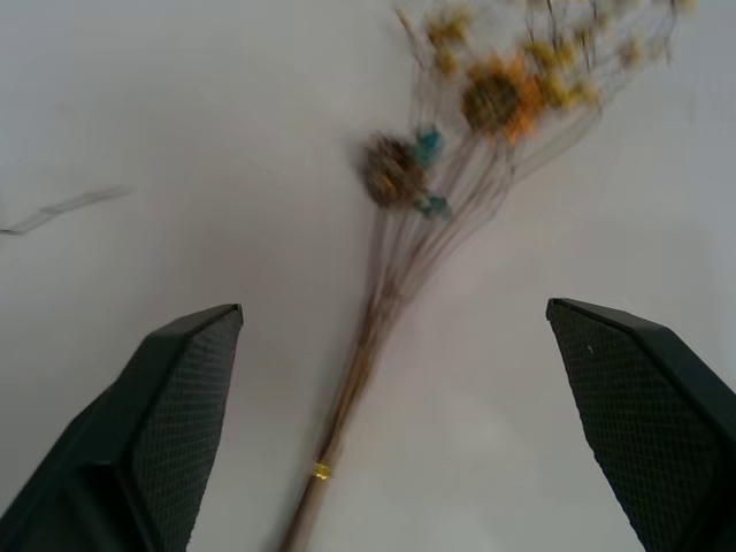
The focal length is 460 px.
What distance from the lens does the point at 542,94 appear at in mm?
191

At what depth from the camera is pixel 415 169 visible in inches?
7.81

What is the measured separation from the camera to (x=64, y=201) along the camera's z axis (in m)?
0.177

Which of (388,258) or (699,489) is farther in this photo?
(388,258)

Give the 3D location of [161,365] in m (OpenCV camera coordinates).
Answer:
(-0.030, 0.014, 0.069)

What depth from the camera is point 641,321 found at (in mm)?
80

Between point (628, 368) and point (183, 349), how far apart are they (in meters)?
0.073

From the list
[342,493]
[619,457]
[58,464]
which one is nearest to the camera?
[58,464]

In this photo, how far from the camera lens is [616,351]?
77 mm

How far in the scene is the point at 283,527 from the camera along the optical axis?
0.150 meters

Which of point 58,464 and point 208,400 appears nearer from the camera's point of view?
point 58,464

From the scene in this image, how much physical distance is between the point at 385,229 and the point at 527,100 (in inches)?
3.15

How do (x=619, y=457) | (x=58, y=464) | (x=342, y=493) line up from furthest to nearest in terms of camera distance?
1. (x=342, y=493)
2. (x=619, y=457)
3. (x=58, y=464)

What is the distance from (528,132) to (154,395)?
7.83 inches

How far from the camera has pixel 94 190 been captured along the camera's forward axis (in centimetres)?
18.1

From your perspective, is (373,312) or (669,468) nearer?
(669,468)

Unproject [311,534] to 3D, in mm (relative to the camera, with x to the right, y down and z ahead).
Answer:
(-17, 87, 151)

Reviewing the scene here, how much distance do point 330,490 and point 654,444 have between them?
115 mm

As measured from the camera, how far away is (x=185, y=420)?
72 mm

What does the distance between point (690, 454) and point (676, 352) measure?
16 mm

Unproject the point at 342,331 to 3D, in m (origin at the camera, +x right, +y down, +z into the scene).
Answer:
(-0.008, 0.023, 0.178)

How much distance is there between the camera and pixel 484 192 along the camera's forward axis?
205mm

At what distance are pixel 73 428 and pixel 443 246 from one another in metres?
0.155
